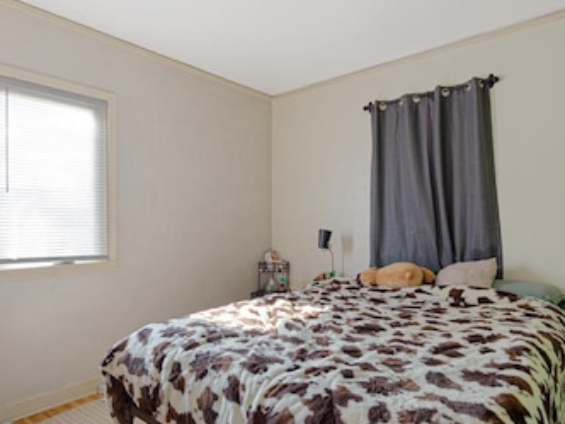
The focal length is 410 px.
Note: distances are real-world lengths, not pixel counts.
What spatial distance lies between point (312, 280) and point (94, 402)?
205cm

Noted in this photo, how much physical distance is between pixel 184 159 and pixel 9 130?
131 cm

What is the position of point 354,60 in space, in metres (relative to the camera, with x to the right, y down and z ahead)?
(0.62, -1.30, 3.43)

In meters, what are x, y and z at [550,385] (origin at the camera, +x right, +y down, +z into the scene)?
(1.01, 0.65, 1.54)

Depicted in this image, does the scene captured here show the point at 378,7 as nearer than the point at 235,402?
No

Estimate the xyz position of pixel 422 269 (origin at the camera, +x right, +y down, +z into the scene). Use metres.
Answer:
(1.04, 0.42, 3.00)

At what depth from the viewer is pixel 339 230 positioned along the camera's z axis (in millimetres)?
3838

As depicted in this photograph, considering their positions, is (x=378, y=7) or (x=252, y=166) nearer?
(x=378, y=7)

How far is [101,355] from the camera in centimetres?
303

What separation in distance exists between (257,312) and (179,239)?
1.46 metres

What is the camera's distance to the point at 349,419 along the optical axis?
122 cm

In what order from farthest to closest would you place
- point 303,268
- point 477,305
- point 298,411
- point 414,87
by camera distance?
point 303,268 → point 414,87 → point 477,305 → point 298,411

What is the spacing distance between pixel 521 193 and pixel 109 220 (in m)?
2.96

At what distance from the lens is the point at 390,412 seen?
3.97 ft

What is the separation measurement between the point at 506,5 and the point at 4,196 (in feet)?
11.1

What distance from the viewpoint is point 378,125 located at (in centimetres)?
347

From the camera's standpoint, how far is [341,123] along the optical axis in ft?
12.5

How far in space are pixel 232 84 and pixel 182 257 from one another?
1.73 metres

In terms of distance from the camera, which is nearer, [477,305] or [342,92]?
[477,305]

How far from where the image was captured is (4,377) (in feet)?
8.33

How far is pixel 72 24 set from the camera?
9.16 ft

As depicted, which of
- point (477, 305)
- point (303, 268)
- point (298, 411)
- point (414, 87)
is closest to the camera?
point (298, 411)

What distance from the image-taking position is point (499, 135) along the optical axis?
9.54 ft
